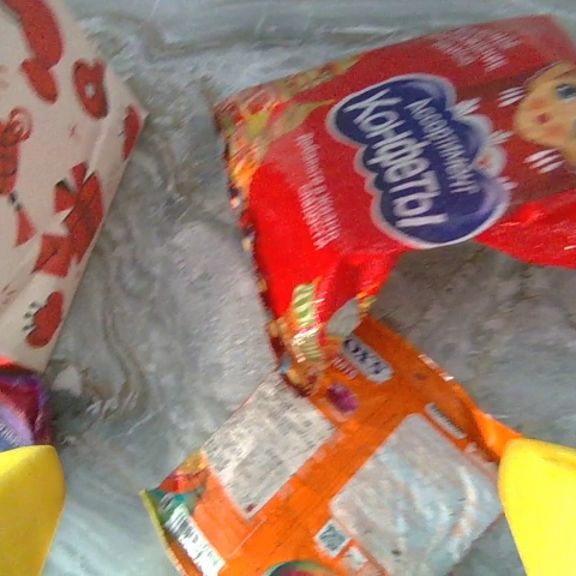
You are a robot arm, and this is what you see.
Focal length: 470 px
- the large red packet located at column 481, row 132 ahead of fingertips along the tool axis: 14.2 cm
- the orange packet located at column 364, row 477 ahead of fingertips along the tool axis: 9.0 cm
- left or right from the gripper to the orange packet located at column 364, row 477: right
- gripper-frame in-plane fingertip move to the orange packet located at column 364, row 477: 4.0 cm right / 10.0 cm down
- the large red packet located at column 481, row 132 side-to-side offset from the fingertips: 8.9 cm right
